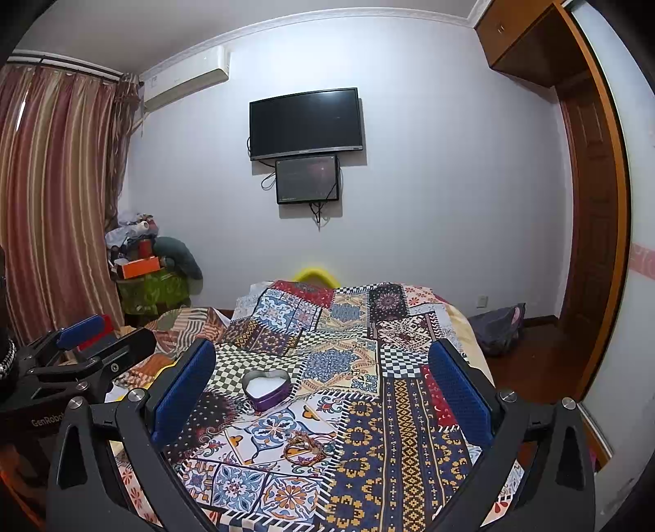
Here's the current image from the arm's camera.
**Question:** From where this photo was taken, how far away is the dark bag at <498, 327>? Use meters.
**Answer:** 1.28 m.

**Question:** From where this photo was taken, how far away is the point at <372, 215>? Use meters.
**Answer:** 1.55 m.

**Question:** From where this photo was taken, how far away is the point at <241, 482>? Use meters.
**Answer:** 0.20 m.

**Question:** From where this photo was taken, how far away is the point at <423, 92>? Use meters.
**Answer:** 1.27 m.

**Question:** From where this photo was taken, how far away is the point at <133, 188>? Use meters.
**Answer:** 1.76 m.

